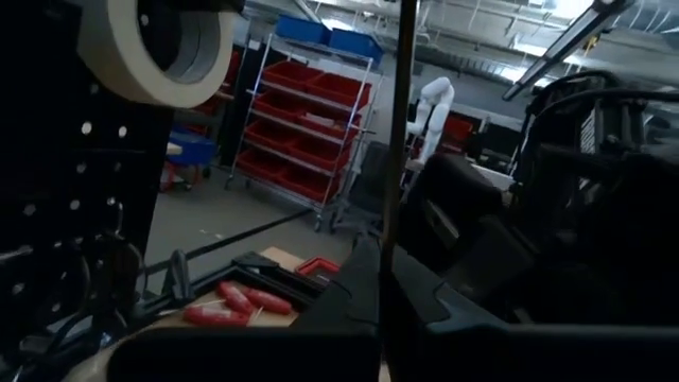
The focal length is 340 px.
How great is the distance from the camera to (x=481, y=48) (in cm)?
374.5

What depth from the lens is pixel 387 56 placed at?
11.851ft

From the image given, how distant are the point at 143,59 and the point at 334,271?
0.54 meters

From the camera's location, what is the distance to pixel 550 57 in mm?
2439

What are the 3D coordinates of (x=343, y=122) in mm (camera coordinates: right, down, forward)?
(12, -681, 3279)

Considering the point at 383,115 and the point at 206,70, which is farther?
the point at 383,115

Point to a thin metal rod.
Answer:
(401, 126)

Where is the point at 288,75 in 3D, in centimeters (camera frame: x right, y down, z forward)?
(-53.7, -117.6, 341.2)

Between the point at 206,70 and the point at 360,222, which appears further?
the point at 360,222

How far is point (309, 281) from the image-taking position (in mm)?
580

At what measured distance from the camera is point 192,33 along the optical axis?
0.884 ft

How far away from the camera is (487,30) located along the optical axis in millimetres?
3521

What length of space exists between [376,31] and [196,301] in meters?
3.81

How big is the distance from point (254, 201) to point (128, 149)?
130.32 inches

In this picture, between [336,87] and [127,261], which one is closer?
[127,261]

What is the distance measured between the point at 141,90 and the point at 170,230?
2335 millimetres

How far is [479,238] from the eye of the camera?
0.505ft

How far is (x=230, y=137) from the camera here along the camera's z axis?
3.68 metres
